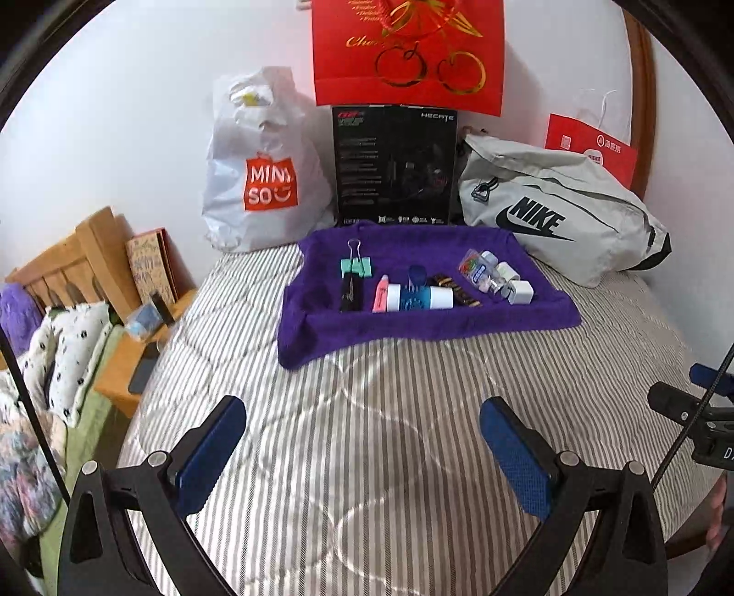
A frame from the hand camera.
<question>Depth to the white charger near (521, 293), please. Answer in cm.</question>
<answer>Looks like 32.5 cm.</answer>
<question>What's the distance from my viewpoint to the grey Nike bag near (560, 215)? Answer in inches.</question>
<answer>I'd say 13.8 in.</answer>
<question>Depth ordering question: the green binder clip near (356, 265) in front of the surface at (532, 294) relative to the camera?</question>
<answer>no</answer>
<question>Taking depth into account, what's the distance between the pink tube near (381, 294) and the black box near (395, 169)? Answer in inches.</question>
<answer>Around 9.7 in.</answer>
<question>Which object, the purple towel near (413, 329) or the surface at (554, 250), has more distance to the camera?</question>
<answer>The surface at (554, 250), I'd say.</answer>
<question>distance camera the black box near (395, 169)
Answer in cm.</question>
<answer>Its depth is about 43.6 cm.</answer>
